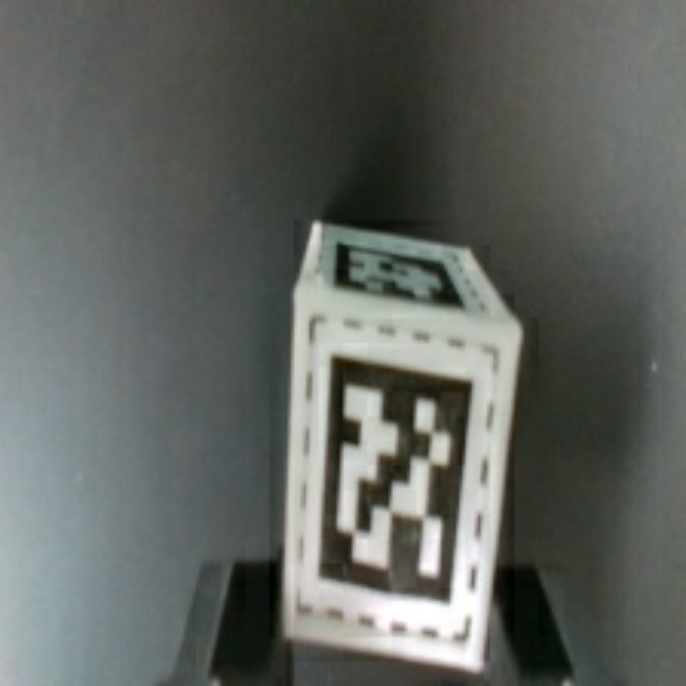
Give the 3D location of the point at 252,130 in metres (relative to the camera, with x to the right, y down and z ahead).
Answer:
(-0.018, -0.022, 0.093)

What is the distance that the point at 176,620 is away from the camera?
110 millimetres

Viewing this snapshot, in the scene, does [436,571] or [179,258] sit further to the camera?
[179,258]

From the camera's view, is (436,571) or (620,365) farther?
(620,365)

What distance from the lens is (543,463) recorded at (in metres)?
0.10

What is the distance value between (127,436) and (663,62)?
4.48 inches

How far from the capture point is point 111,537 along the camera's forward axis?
107mm

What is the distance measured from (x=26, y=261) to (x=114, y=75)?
0.03 metres

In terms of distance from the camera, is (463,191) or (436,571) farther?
(463,191)

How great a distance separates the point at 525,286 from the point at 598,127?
0.02m

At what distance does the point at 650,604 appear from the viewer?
0.356 feet

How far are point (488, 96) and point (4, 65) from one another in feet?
0.30

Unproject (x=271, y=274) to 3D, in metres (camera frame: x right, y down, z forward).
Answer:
(-0.015, -0.007, 0.097)

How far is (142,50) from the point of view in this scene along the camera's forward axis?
90mm

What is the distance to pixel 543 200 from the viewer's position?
0.09 meters

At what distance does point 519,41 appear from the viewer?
0.294ft

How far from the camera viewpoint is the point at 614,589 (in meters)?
0.11

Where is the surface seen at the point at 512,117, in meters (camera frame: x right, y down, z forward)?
(0.031, -0.023, 0.092)

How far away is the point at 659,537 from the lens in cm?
10.6

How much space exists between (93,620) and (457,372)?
3.63 inches

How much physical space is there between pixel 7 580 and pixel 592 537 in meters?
0.13
